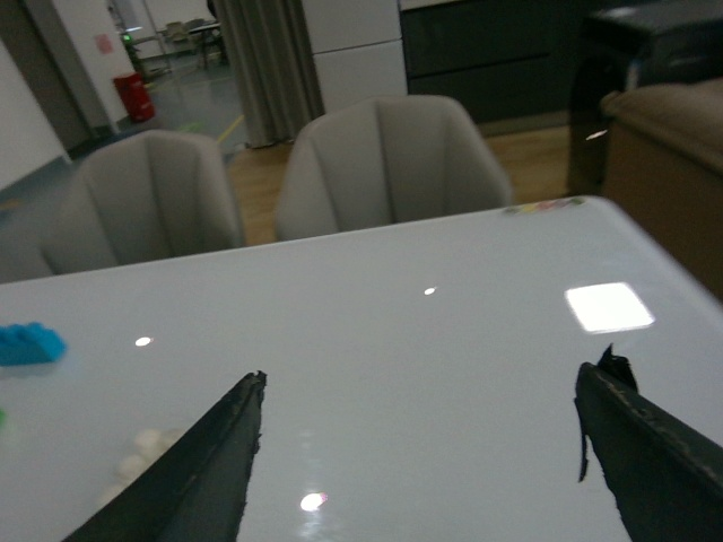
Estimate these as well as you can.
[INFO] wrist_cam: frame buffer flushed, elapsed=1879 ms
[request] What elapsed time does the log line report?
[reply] 1879 ms
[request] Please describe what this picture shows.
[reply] The picture shows two dark gripper fingers over a glossy white table with a blue object at its left edge, with light-coloured chairs, a curtain and cabinets beyond it.
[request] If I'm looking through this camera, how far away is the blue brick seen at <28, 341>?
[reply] 63.4 centimetres.
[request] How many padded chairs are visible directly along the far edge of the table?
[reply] Two chairs
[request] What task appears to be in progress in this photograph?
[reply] The gripper is open above the tabletop, but no specific task can be determined.
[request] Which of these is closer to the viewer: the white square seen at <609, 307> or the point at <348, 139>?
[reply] The white square seen at <609, 307>.
